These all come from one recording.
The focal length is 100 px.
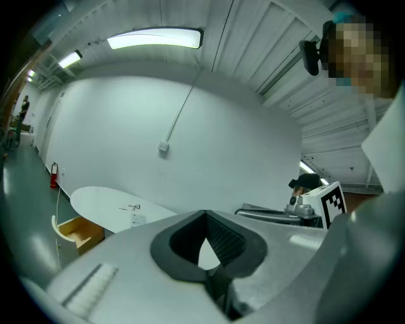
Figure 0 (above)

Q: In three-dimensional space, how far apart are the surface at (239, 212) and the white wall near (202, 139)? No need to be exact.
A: 88 cm
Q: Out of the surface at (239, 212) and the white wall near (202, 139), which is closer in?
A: the surface at (239, 212)
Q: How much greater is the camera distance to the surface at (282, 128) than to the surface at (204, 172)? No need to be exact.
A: 19 cm
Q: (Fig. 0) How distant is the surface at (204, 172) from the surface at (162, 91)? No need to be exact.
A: 106 cm
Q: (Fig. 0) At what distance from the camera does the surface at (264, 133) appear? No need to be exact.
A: 107 cm
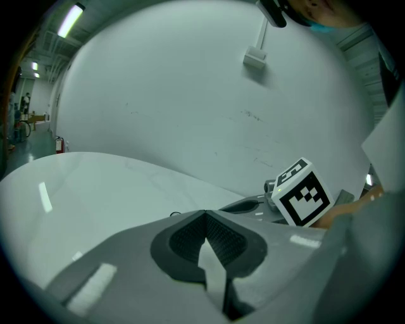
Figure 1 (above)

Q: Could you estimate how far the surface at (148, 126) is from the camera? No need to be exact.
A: 37 cm
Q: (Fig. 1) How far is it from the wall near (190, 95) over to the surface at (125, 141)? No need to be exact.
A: 38 cm
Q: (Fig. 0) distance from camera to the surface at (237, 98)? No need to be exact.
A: 105 cm
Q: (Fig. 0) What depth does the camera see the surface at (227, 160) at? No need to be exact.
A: 97 cm
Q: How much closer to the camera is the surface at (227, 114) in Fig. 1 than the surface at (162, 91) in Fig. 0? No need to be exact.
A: 61 cm
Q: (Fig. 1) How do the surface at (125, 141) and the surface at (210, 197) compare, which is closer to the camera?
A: the surface at (210, 197)
